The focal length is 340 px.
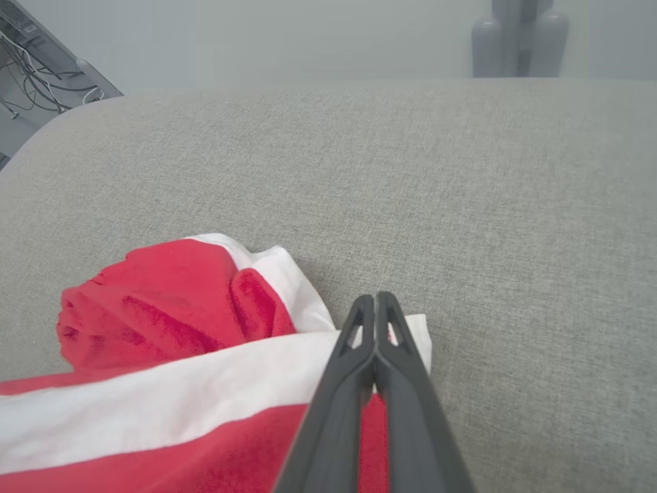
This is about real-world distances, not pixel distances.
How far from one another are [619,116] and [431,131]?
4.37 inches

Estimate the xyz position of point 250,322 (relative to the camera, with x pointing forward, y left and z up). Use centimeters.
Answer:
(15.6, 3.5, -3.4)

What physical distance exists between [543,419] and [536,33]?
0.47 m

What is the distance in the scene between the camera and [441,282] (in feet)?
0.51

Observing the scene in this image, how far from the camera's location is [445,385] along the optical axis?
0.13 meters

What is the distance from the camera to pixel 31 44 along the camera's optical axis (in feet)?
3.90

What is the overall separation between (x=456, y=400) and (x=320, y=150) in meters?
0.18

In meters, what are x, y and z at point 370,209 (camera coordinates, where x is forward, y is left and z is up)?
(0.194, -0.024, 0.022)

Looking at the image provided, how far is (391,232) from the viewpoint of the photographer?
0.594 ft

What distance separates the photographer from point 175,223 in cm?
24.8

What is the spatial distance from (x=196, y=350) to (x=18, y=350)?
0.572 feet

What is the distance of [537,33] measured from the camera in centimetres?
39.1

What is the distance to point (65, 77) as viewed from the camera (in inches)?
50.41

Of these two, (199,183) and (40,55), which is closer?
(199,183)

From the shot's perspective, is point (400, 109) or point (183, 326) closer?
point (183, 326)

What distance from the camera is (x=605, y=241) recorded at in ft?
0.46

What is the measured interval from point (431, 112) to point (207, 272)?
0.580 feet

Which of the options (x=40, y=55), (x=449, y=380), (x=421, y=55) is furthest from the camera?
(x=40, y=55)

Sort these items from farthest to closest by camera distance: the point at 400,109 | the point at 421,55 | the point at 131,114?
the point at 421,55, the point at 131,114, the point at 400,109

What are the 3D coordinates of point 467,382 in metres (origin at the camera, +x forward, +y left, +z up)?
(0.132, -0.056, -0.056)

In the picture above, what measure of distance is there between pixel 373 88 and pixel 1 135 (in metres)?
1.73

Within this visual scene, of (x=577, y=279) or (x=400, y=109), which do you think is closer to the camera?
(x=577, y=279)

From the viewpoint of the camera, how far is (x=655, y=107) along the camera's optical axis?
0.17 metres
